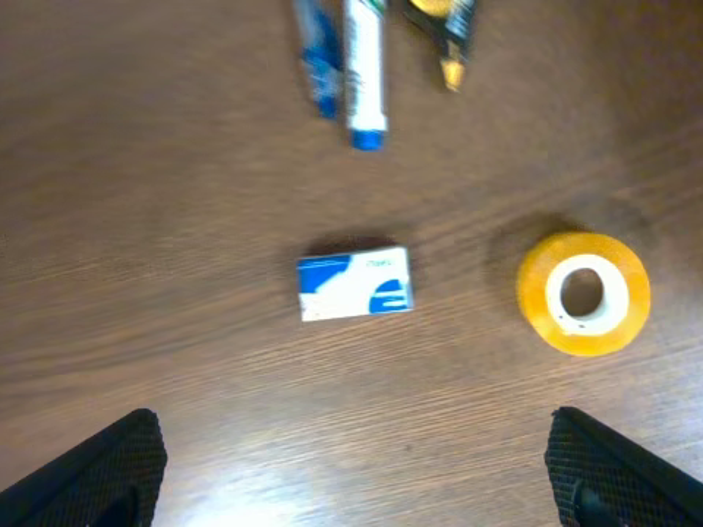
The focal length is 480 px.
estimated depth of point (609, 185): 22.3 cm
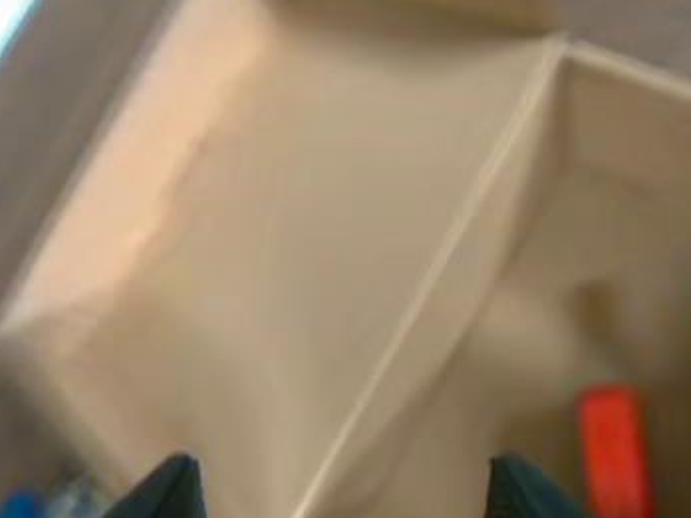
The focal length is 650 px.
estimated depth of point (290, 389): 22.9 cm
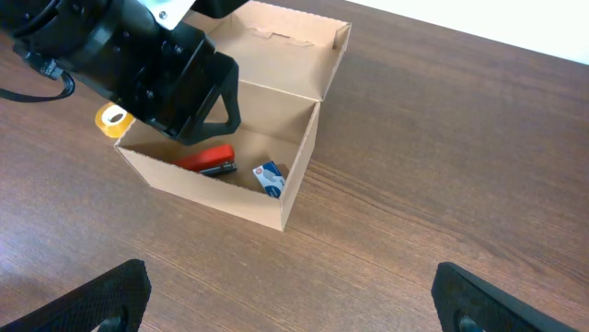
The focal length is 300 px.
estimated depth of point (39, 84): 49.2 cm
